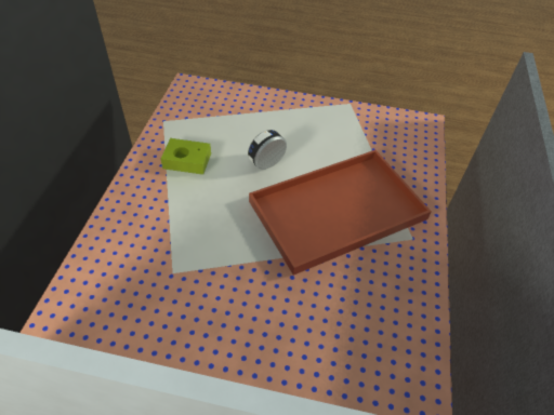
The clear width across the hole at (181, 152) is 0.034 m.
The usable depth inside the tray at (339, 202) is 0.020 m.
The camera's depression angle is 50°.
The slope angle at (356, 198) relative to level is 0°.
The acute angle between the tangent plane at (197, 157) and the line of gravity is 89°.
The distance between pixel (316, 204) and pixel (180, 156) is 0.324 m.
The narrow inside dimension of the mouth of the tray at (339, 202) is 0.188 m.
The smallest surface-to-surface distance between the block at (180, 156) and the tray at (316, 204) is 0.125 m.
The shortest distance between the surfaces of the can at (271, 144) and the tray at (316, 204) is 0.061 m.
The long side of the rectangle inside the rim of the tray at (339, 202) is 0.302 m.
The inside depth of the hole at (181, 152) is 0.021 m.
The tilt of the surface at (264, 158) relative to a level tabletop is 90°.
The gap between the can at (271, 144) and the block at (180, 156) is 0.091 m.
